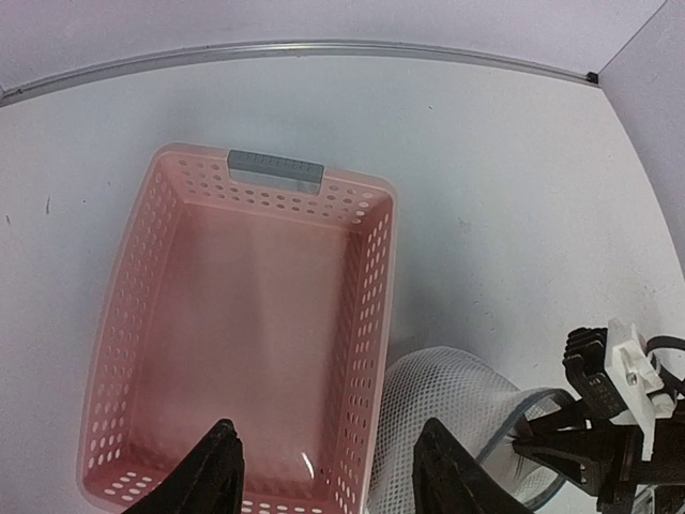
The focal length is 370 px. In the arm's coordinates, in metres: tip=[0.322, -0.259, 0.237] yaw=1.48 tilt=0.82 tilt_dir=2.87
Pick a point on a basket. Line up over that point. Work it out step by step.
Basket: at (246, 313)
Spot straight below the gripper: (283, 401)
Error right in the picture ≈ -0.034 m
Error up in the picture ≈ 0.079 m
Picture right, in the arm's axes = (cos(yaw), sin(yaw)) = (cos(1.48), sin(1.48)) = (0.091, 0.996)
Picture up, in the arm's axes = (-sin(yaw), cos(yaw)) = (-0.996, 0.091)
Move = error right × picture right + error up × picture up = -0.034 × (0.091, 0.996) + 0.079 × (-0.996, 0.091) = (-0.082, -0.027) m
Goal = tip + move = (0.322, -0.259) + (-0.082, -0.027) = (0.240, -0.286) m
Distance to move = √((-0.082)² + (-0.027)²) = 0.086 m
Lined up to begin with (within 0.02 m)? 0.086 ≥ 0.02, so no
